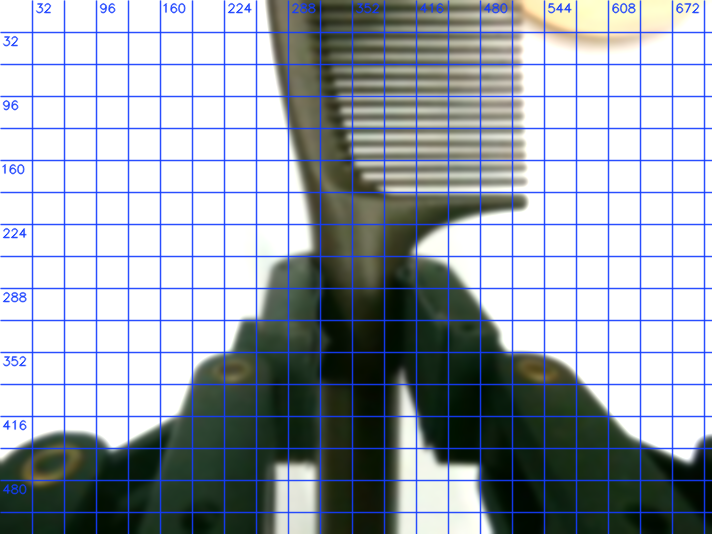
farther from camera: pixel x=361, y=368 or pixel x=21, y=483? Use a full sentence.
Depth comparison of pixel x=361, y=368 and pixel x=21, y=483: the farther is pixel x=361, y=368.

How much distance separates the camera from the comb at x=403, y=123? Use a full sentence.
From where the picture was taken, the comb at x=403, y=123 is about 7.9 centimetres away.

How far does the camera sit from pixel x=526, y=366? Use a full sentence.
The estimated depth of pixel x=526, y=366 from the camera is 7.2 centimetres.

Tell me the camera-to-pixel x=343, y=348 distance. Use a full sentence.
The camera sees pixel x=343, y=348 at a depth of 8.2 centimetres.

